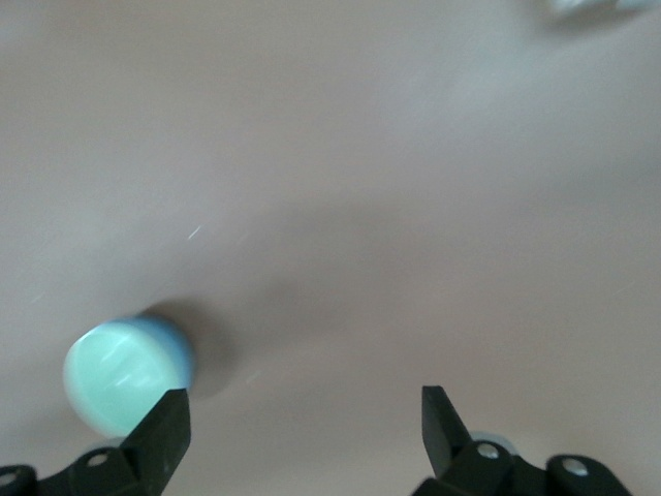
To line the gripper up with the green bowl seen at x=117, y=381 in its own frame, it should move 9.0 in to the left and 4.7 in down.
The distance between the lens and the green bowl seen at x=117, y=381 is 17.5 in.
